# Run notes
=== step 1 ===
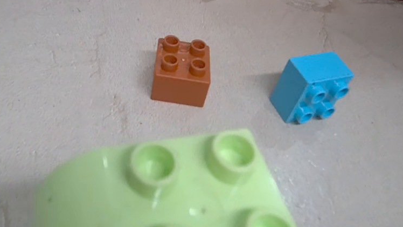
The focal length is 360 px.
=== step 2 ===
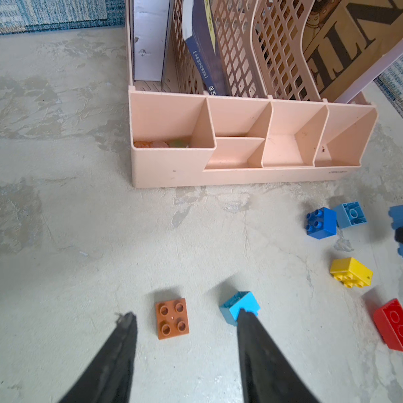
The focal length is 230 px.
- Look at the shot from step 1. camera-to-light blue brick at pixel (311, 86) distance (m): 0.19
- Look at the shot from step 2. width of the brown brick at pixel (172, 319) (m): 0.03
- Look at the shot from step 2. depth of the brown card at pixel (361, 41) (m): 0.27
